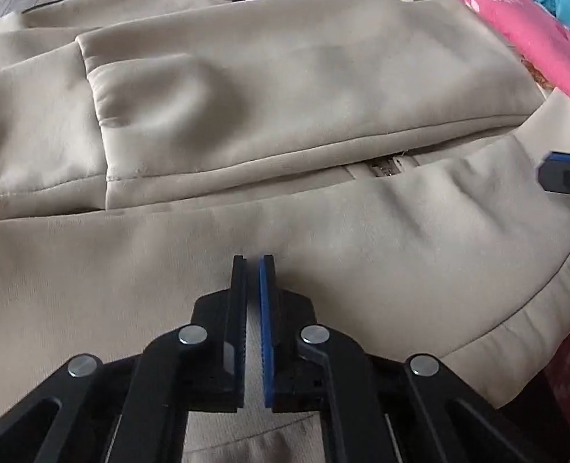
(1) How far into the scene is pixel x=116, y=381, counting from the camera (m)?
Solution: 0.068 metres.
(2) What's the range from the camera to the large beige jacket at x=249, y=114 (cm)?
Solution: 16.2 centimetres.
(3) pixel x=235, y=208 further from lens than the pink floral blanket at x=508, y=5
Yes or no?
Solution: No.
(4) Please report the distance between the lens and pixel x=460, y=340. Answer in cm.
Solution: 12.7 centimetres.
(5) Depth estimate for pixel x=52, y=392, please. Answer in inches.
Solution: 2.2 inches.
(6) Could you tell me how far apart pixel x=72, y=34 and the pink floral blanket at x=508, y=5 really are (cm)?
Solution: 54.6 centimetres.
